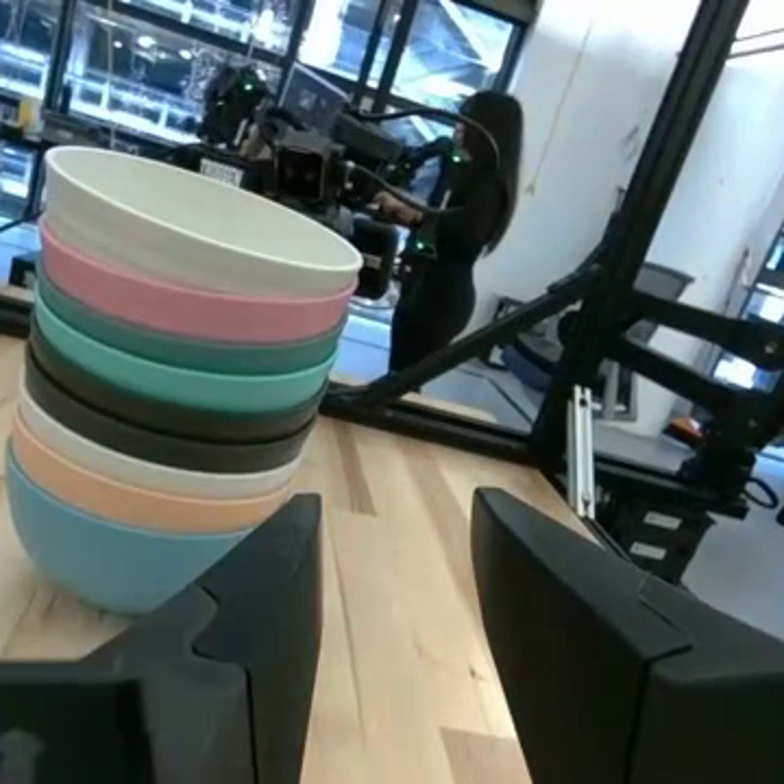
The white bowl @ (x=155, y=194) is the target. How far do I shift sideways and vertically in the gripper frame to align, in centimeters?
left 10 cm / up 3 cm

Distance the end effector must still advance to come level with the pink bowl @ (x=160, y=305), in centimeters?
~17 cm

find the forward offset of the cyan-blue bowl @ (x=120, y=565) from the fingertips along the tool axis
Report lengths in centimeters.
~18 cm

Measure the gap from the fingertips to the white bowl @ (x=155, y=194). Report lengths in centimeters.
~29 cm

